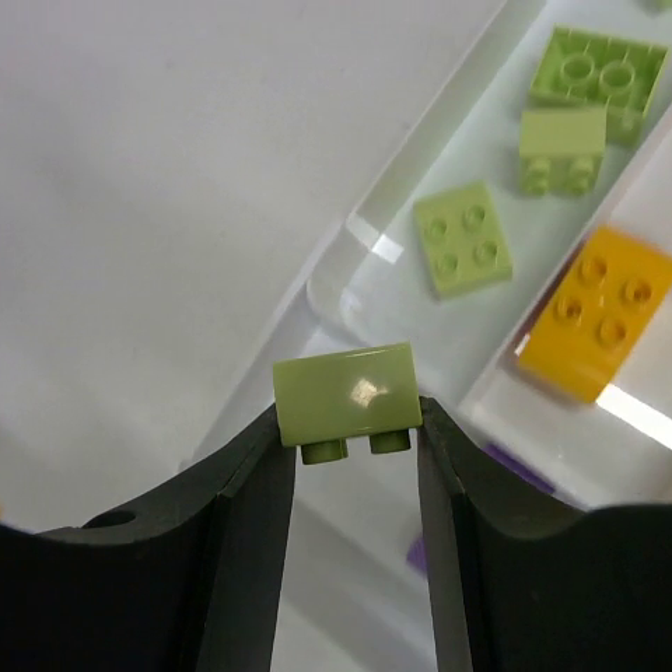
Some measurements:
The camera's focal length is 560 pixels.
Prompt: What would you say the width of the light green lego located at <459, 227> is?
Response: 3.2 cm

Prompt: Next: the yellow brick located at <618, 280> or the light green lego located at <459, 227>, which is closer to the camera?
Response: the yellow brick

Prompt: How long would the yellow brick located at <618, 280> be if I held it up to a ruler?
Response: 5.9 cm

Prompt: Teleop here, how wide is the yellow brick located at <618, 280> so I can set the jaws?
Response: 3.1 cm

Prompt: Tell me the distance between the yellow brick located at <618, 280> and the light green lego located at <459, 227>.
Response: 6.7 cm

